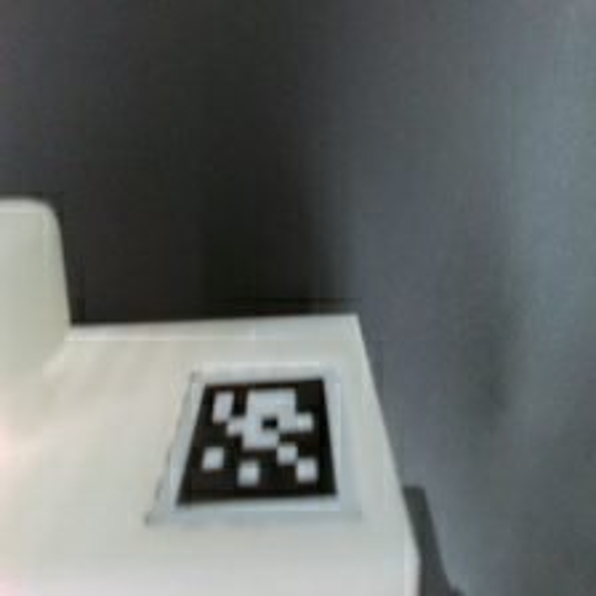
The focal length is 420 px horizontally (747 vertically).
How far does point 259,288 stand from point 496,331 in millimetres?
56

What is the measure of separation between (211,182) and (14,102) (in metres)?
0.041

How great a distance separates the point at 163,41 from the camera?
8.6cm

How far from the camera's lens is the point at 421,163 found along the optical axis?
93mm

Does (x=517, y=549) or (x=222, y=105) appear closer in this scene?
(x=222, y=105)

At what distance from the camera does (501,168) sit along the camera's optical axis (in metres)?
0.094

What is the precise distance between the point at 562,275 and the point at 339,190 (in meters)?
0.054

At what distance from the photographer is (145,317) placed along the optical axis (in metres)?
0.095

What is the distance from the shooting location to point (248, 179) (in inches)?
3.60

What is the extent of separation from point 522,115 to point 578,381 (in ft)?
0.133

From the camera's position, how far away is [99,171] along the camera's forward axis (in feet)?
0.294

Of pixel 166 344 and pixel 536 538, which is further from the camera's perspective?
pixel 536 538

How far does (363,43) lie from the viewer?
88 mm

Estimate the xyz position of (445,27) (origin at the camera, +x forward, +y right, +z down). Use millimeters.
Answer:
(89, 30, -31)

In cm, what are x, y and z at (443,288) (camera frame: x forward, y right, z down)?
(9.7, 3.3, -0.1)

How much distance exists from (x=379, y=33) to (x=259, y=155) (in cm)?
2.9

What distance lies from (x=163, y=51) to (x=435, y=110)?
0.189ft

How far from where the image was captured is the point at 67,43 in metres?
0.086

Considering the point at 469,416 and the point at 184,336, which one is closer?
the point at 184,336

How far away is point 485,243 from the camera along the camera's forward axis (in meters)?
0.096

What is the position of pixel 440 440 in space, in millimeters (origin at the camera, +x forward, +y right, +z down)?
(103, 34, 20)
